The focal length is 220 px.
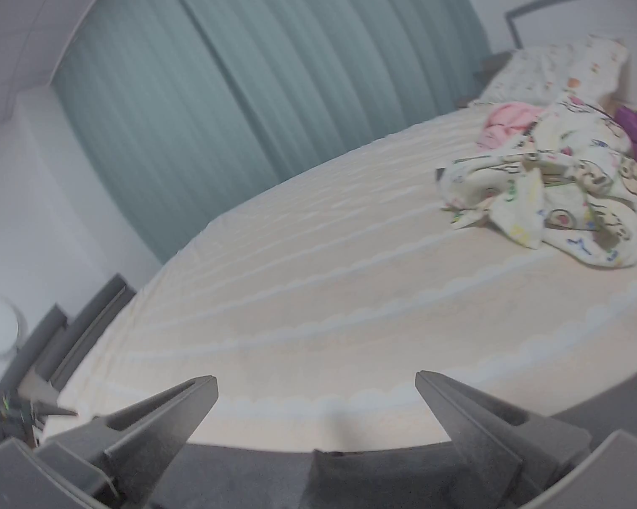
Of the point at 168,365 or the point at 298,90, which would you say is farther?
the point at 298,90

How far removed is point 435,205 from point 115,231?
2645 millimetres

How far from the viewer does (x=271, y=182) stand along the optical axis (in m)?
1.495

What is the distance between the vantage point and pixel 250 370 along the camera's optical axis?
0.635ft

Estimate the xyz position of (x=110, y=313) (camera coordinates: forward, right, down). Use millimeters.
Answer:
(1424, -1872, 504)

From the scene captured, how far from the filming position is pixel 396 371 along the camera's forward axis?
5.31 inches

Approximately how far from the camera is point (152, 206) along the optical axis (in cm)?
169.6

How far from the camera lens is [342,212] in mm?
411

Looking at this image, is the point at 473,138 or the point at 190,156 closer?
the point at 473,138

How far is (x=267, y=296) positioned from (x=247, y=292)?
5.4 centimetres

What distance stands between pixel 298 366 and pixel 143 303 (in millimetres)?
728

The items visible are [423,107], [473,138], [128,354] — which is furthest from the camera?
[423,107]

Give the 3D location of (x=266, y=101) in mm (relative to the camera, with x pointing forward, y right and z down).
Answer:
(1208, -319, -974)

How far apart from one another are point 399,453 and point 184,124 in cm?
190.2

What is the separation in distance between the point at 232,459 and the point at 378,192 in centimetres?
44.1

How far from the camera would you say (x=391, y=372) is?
136mm

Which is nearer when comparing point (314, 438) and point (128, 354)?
point (314, 438)

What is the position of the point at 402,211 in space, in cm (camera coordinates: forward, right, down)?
(31.0, 12.4, -6.4)

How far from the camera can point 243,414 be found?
15.4 cm

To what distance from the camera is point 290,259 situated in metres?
0.349

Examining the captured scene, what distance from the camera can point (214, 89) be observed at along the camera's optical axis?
116.3 centimetres

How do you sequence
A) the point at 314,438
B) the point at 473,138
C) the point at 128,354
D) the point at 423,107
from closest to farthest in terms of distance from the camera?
1. the point at 314,438
2. the point at 128,354
3. the point at 473,138
4. the point at 423,107

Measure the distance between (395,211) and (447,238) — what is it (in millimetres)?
114
